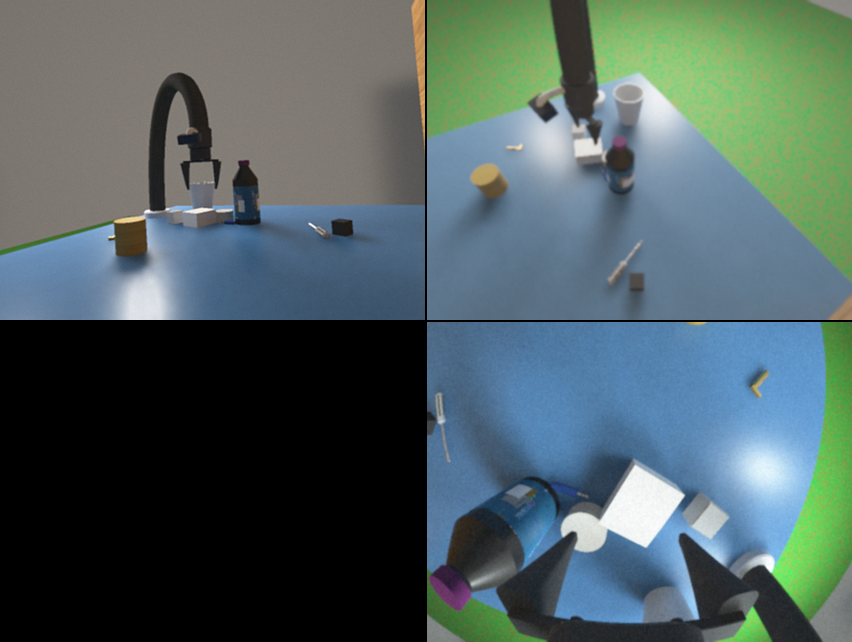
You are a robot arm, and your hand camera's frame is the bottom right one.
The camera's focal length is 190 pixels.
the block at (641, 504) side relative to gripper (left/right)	right
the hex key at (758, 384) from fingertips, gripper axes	16.0 cm to the right, then 13.9 cm up, then 9.2 cm forward
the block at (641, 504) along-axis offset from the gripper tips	5.8 cm
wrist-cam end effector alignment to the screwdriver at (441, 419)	27.4 cm to the left, then 11.0 cm up
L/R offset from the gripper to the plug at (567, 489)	6.9 cm to the left
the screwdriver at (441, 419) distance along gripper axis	8.0 cm
